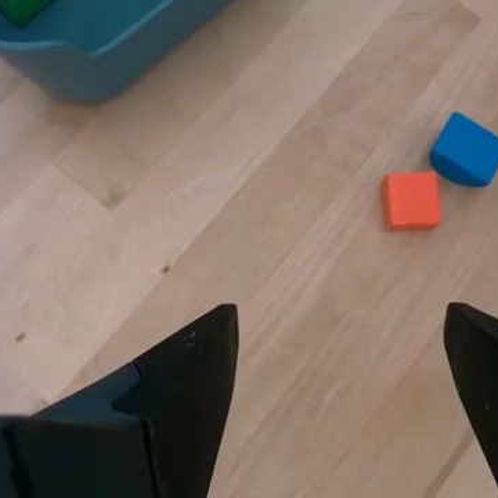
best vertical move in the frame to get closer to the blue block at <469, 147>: up
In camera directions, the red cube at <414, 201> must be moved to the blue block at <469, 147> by 0.032m to the right, 0.031m up and 0.002m forward.
